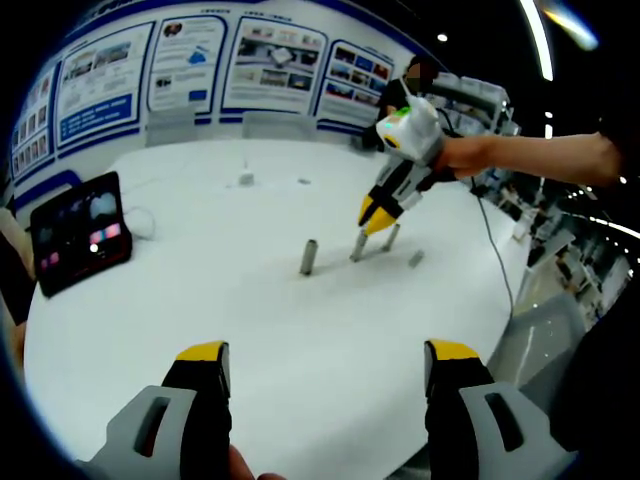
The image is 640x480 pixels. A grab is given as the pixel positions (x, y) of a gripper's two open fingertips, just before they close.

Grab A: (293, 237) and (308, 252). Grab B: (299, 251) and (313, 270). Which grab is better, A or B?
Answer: B

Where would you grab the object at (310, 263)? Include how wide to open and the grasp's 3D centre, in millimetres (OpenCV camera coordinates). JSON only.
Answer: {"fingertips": [[294, 261], [320, 257]], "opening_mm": 38, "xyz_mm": [-21, 20, 286]}

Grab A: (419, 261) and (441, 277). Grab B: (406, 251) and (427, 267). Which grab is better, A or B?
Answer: B

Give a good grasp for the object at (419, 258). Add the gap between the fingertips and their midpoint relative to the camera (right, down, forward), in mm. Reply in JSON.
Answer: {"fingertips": [[408, 251], [426, 266]], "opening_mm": 49, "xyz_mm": [185, 28, 389]}

